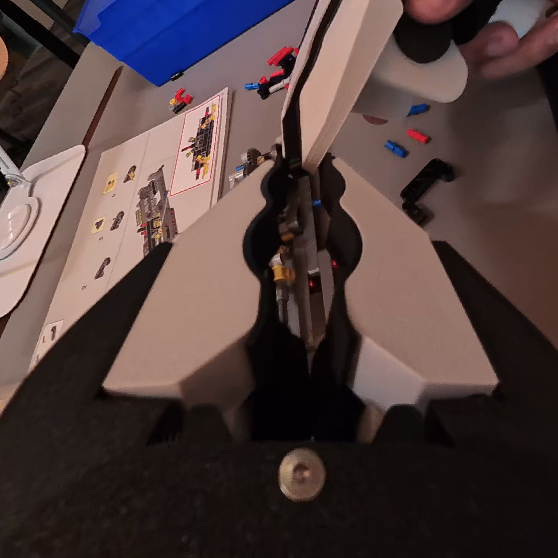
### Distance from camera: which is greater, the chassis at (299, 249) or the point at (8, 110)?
My answer is the point at (8, 110).

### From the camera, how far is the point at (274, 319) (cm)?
Close to 22.3 centimeters.

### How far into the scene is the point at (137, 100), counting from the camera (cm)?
Close to 47.1 centimeters.

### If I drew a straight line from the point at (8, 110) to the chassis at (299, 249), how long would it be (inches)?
Looks like 153.5 inches.

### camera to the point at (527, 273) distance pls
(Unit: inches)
It's roughly 6.8 inches from the lens.

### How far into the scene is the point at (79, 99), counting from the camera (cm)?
The depth is 58.5 centimeters.

